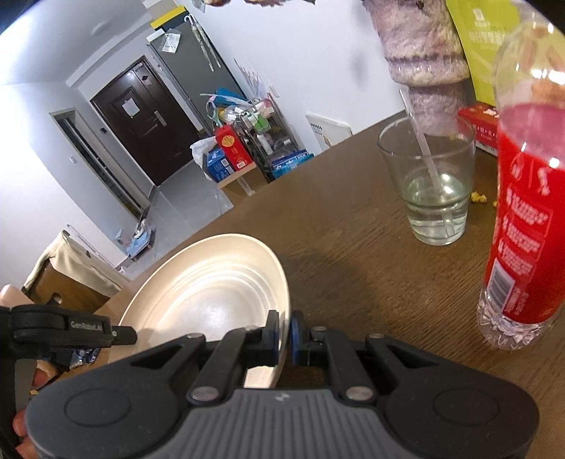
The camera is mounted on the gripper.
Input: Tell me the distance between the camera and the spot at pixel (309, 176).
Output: About 1.4 feet from the camera.
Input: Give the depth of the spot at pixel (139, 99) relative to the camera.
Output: Depth: 11.1 feet.
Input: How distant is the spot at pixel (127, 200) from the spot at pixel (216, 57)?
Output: That's roughly 8.1 feet.
